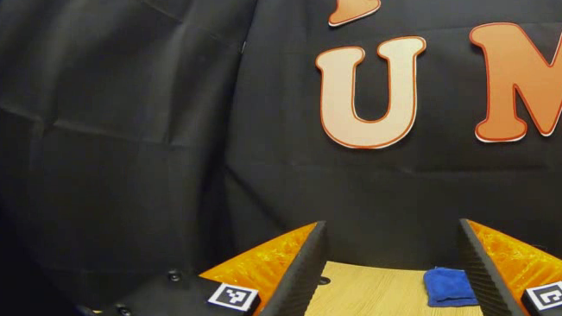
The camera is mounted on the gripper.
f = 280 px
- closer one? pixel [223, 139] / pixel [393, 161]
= pixel [393, 161]
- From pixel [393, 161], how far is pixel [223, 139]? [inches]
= 22.3
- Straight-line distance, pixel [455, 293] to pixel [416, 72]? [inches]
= 24.3
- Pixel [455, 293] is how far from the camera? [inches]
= 17.2
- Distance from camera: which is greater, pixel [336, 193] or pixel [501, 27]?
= pixel [336, 193]
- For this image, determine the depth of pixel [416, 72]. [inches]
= 23.7
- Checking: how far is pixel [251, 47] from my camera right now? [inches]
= 37.9
